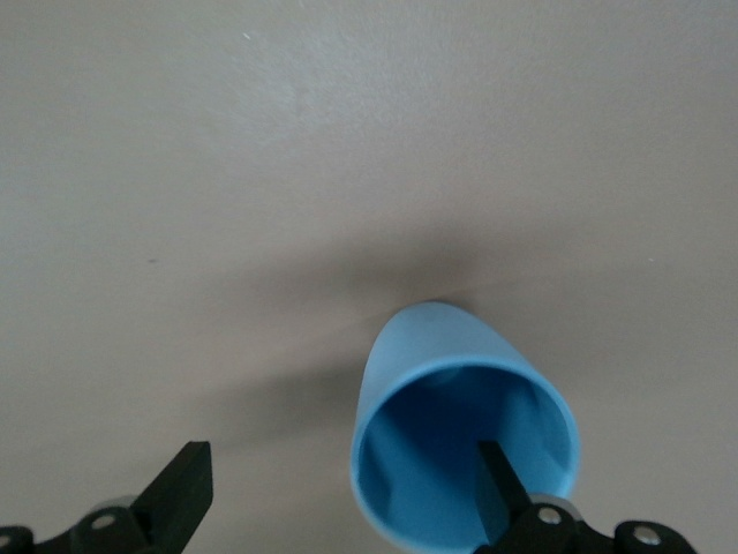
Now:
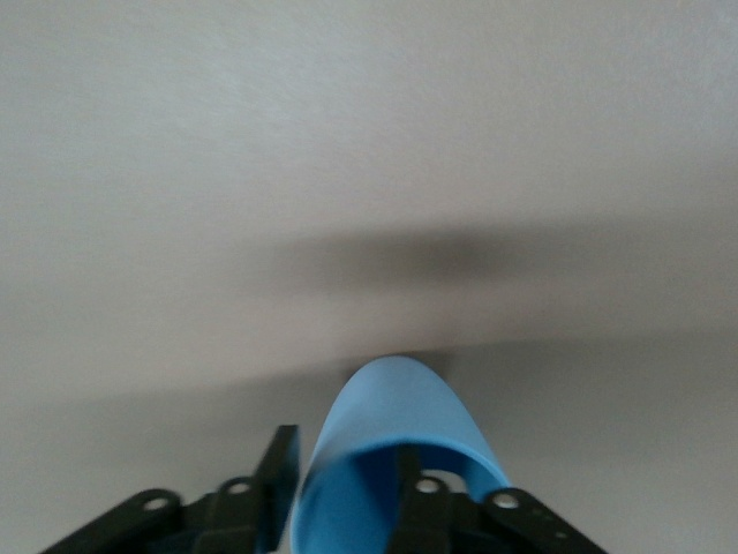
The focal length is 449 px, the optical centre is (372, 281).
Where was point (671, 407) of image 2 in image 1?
out of view
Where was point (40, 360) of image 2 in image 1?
[539, 201]
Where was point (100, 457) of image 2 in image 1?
[586, 312]
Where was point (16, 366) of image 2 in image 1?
[512, 213]
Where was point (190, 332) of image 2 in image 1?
[708, 137]
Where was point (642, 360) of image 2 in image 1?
out of view
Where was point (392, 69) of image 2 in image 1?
out of view
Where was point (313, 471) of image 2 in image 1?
moved
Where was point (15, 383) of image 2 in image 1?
[508, 235]
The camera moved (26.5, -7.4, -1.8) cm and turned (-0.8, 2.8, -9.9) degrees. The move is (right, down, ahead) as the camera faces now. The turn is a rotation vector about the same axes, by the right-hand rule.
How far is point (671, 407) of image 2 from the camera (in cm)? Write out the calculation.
In image 1: out of view, so can't triangulate
Depth by eye ≈ 26.2 cm
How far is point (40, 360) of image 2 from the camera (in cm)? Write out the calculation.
In image 1: (539, 201)
Lens distortion: small
Corrected for the turn = (539, 201) rotated by (0.8, -2.8, 9.9) degrees = (526, 224)
Disparity in x = 526 - 40 = 486 px
Pixels from centre = 526 - 372 = 154 px
Depth = (focal length × move right - pixels from centre × move ahead) / disparity = (449 × 26.5 - 154 × (-1.8)) / 486 = (11898.5 - (-277.2)) / 486 = 12175.7 / 486 = 25.1 cm
